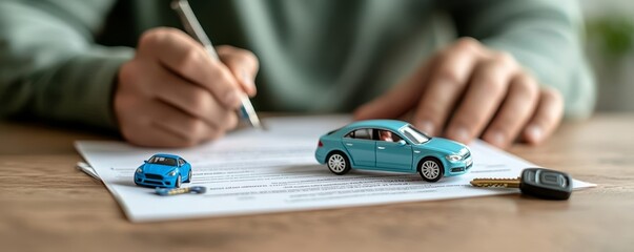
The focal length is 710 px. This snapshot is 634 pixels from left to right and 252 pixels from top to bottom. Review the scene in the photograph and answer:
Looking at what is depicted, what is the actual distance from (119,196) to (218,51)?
44 centimetres

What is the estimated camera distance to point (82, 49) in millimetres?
1082

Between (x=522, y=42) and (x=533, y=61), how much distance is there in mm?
78

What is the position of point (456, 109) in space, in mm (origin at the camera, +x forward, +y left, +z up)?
(931, -183, 21)

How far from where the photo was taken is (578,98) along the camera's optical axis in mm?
1250

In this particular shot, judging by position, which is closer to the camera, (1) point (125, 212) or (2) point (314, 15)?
(1) point (125, 212)

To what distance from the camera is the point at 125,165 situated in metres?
0.72

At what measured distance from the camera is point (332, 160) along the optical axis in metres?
0.67

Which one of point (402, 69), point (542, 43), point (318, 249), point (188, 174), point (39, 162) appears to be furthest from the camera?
point (402, 69)

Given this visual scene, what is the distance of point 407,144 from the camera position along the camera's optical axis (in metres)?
0.65

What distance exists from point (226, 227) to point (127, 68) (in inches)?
17.0

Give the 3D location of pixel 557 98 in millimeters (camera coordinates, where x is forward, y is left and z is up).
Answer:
(1001, -340, 39)

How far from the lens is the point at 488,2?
4.59 ft

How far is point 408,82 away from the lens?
3.26 ft

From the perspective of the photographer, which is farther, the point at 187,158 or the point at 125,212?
the point at 187,158

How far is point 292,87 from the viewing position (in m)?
1.41

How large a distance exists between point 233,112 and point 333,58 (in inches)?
22.8

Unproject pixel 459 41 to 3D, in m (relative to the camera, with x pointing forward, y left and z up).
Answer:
(1.03, -0.21, 0.12)

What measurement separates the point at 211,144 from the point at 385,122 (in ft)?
0.89

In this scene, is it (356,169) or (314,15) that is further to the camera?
(314,15)

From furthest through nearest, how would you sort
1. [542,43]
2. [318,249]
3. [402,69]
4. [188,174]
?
[402,69]
[542,43]
[188,174]
[318,249]

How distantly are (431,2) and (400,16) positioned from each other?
71 mm

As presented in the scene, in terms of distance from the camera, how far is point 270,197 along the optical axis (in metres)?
0.57
